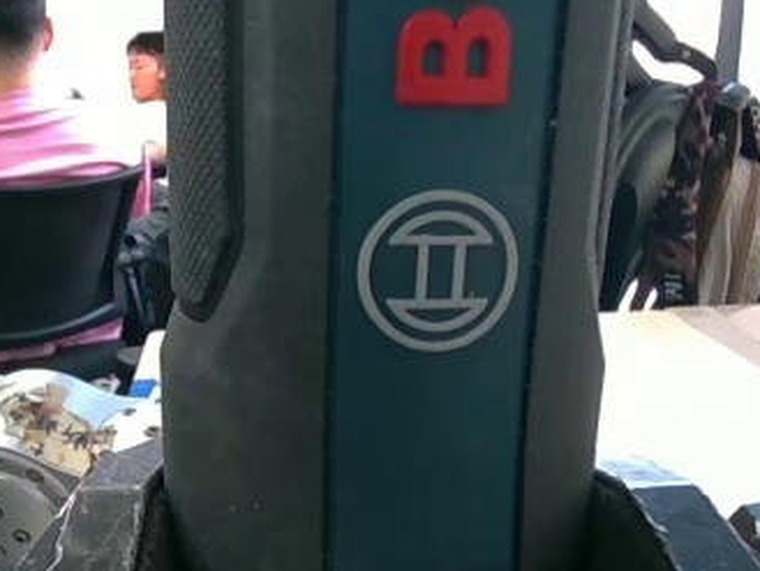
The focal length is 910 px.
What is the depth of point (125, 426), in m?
0.296
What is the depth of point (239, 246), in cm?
6.6
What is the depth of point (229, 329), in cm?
6.8
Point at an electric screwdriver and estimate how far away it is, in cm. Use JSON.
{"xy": [391, 112], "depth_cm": 6.1}
